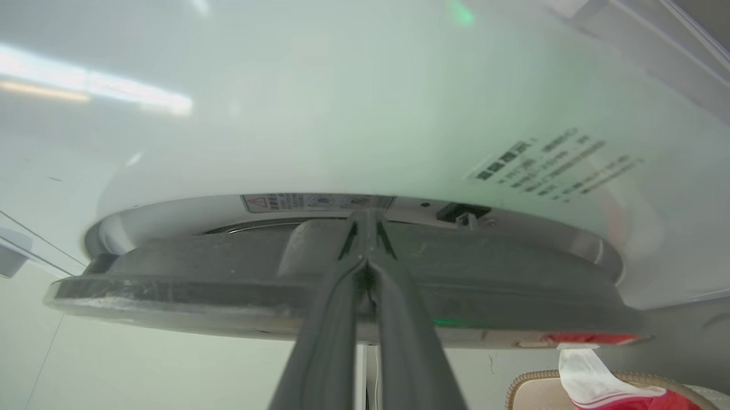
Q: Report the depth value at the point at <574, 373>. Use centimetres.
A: 37.4 cm
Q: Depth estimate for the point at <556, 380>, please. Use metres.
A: 0.414 m
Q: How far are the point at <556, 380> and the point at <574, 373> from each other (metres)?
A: 0.052 m
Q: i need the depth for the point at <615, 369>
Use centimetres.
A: 35.4 cm
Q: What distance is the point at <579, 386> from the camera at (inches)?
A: 14.8 in
